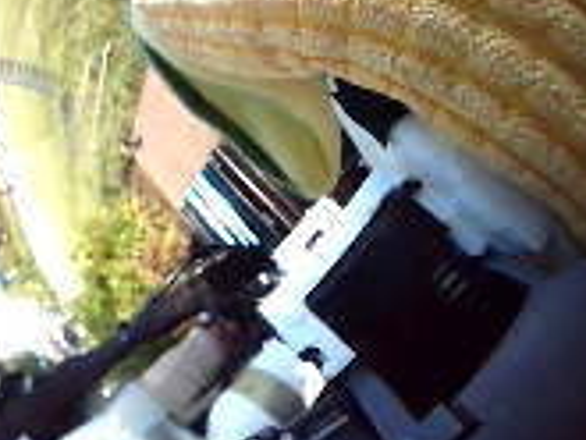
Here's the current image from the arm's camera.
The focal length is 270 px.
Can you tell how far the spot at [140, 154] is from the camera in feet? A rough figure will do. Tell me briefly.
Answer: About 6ft from the camera.
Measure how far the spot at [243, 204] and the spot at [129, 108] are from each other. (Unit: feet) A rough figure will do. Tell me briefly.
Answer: ~6ft
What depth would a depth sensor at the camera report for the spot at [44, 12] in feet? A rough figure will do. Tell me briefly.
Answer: Estimated at 5ft.
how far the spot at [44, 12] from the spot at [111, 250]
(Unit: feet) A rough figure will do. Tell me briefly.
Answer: They're about 9ft apart.
